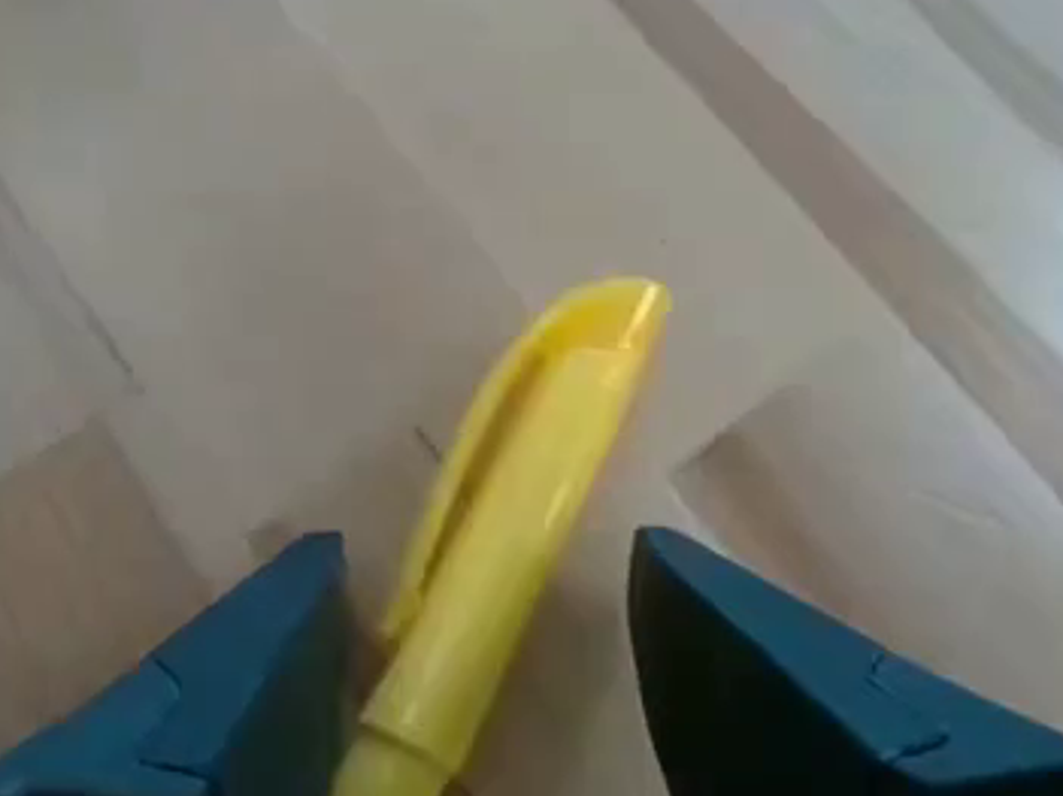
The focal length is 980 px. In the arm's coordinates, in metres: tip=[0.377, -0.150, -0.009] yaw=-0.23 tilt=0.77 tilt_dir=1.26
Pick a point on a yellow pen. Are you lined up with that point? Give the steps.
Yellow pen: at (489, 546)
Spot straight below the gripper: (484, 567)
Offset right in the picture ≈ 0.001 m
Offset up in the picture ≈ 0.002 m
Picture right, in the arm's axes = (cos(yaw), sin(yaw)) = (cos(-0.23), sin(-0.23)) = (0.974, -0.228)
Picture up, in the arm's axes = (-sin(yaw), cos(yaw)) = (0.228, 0.974)
Move = offset right * picture right + offset up * picture up = 0.001 * (0.974, -0.228) + 0.002 * (0.228, 0.974) = (0.001, 0.002) m
New position = tip + move = (0.377, -0.150) + (0.001, 0.002) = (0.378, -0.148) m
Length of the move = sqrt(0.001^2 + 0.002^2) = 0.002 m
Lined up (within 0.02 m)? 0.002 < 0.02, so yes
